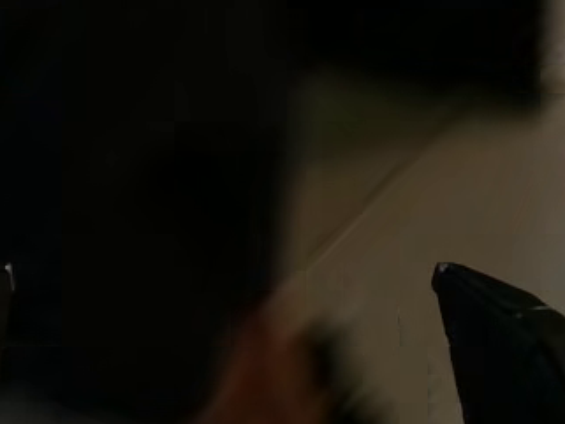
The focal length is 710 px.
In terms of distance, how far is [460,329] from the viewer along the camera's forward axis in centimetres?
11.0

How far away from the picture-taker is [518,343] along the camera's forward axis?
0.301 feet

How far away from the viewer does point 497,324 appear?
0.321ft

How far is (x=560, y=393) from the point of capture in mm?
82

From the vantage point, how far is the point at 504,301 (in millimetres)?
101

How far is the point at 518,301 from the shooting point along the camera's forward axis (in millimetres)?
101

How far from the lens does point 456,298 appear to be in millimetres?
111
